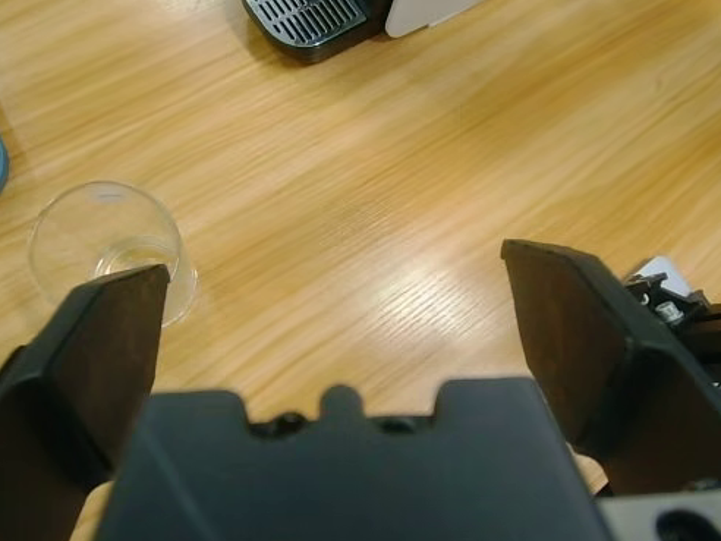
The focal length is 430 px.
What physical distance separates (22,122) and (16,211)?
0.066m

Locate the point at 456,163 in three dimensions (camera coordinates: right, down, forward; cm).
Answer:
(7.7, -8.6, 36.5)

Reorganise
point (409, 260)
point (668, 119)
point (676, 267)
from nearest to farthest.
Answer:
point (409, 260) → point (676, 267) → point (668, 119)

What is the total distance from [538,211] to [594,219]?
0.051 meters

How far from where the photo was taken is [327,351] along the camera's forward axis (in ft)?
1.002

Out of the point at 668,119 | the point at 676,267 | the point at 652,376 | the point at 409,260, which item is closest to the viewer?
the point at 652,376

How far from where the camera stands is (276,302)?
305 mm

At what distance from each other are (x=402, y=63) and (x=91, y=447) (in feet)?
1.220

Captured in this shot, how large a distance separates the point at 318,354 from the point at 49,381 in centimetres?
24.0

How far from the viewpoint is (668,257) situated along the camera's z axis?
1.279ft

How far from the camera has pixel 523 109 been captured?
39.3 centimetres

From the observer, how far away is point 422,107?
1.217ft

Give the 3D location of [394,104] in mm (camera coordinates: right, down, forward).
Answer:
(27, -134, 366)

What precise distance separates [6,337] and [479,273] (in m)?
0.333

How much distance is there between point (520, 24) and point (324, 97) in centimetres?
20.0

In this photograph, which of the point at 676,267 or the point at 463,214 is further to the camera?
the point at 676,267

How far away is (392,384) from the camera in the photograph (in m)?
0.310

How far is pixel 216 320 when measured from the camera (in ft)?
0.961

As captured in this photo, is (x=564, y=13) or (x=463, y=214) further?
(x=564, y=13)

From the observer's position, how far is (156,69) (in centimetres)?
32.5

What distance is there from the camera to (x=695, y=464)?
67 mm

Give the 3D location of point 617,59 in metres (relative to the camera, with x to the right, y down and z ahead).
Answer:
(0.237, -0.194, 0.430)

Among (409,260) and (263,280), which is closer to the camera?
(263,280)
